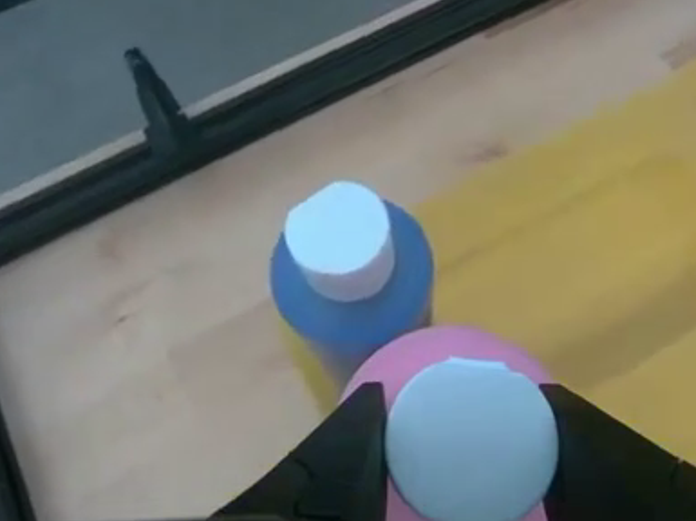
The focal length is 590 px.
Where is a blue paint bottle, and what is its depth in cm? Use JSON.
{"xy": [355, 268], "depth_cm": 16.2}
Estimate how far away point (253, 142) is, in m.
0.351
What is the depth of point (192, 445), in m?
0.294
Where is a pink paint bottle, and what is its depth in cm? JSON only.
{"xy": [451, 451], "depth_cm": 9.1}
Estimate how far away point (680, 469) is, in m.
0.073
